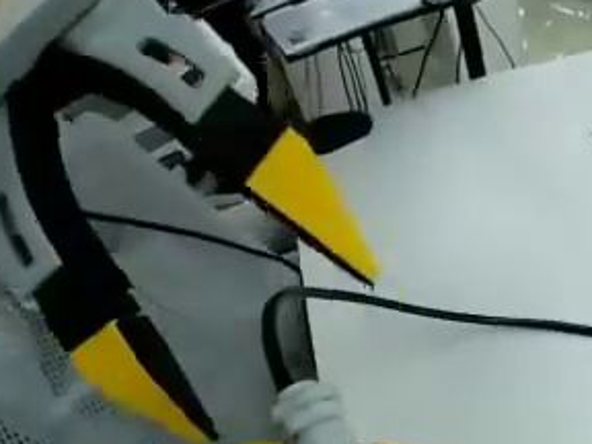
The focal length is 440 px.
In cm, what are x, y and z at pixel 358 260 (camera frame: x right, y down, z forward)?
(1.7, 1.1, 11.9)

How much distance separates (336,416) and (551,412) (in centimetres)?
19.0

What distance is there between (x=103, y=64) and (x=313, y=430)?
122 millimetres

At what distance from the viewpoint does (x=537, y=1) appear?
359.7 centimetres

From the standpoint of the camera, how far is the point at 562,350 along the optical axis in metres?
0.241

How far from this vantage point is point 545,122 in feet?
1.477

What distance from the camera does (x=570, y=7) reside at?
10.553ft

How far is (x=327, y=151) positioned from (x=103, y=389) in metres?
0.489

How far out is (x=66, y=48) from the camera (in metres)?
0.116

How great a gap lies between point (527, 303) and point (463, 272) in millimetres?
62

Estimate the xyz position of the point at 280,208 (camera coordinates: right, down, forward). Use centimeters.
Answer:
(-0.4, -0.4, 11.5)

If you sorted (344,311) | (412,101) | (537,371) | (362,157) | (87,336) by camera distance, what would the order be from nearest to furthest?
(87,336), (537,371), (344,311), (362,157), (412,101)

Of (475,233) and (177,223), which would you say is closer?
(177,223)

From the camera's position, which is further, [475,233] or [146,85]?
[475,233]

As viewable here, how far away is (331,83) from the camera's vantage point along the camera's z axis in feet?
6.157

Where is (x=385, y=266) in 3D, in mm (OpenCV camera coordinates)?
(78, 38, 370)

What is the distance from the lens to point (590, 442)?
186mm

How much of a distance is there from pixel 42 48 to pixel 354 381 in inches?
10.84

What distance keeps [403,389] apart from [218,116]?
23.2 cm

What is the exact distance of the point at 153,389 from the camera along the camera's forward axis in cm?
11.2

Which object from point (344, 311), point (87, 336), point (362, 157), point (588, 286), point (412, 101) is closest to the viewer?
point (87, 336)

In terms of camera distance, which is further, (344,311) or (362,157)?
(362,157)

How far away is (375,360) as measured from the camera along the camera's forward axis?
29.9 cm
